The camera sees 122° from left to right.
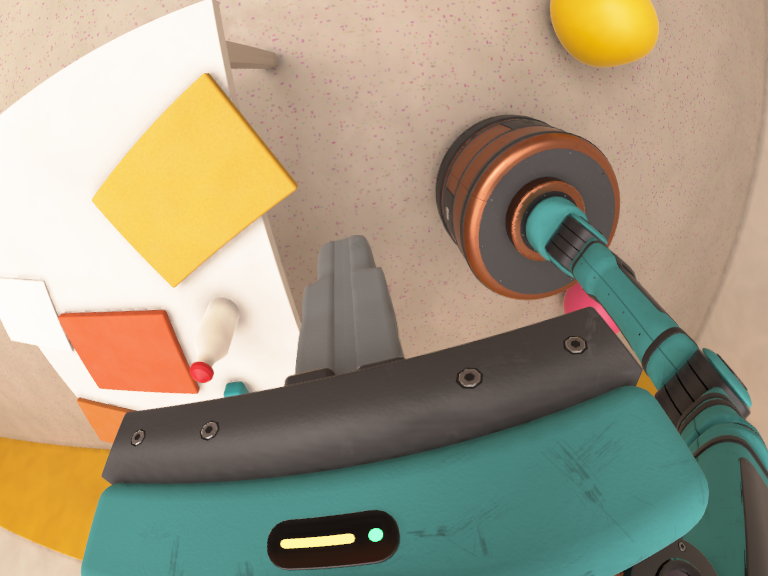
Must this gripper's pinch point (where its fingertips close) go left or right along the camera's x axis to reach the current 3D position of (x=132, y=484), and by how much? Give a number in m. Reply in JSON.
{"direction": "left", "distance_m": 0.036}

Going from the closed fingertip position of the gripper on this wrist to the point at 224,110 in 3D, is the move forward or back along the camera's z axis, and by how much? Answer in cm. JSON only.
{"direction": "forward", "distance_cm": 30.3}

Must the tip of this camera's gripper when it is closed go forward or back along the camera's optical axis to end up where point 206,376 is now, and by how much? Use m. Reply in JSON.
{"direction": "forward", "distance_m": 0.379}

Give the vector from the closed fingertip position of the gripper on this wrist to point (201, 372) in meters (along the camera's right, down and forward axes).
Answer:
(-0.281, 0.150, 0.374)

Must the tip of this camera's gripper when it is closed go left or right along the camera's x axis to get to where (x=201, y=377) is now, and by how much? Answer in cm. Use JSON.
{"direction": "left", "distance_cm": 28.2}

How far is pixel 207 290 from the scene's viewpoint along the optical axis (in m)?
0.648

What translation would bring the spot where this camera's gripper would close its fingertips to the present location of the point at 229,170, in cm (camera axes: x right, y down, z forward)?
(-22.6, -17.1, 35.7)

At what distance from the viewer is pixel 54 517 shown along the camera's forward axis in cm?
163.3

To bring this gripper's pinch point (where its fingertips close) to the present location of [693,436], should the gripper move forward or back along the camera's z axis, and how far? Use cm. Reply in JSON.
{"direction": "forward", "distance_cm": 7.2}

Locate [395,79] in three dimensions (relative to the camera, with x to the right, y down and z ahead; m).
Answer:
(0.041, -0.742, 1.140)

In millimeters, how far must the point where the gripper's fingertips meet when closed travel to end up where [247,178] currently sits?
447

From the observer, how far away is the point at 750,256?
1.608 m

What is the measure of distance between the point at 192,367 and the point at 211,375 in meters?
0.035

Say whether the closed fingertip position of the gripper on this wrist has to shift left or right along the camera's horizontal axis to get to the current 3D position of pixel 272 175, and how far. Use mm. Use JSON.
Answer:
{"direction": "left", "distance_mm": 158}

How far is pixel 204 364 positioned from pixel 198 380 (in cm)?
2.9

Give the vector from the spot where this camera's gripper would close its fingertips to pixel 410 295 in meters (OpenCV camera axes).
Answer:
(0.138, 0.047, 1.525)

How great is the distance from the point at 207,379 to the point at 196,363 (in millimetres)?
32

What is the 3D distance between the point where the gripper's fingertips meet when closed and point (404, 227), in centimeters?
135.2

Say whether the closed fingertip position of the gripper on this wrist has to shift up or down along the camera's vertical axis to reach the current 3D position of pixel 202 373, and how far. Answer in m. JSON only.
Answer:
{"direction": "down", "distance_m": 0.151}

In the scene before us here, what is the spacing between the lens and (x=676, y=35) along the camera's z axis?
1.007 meters
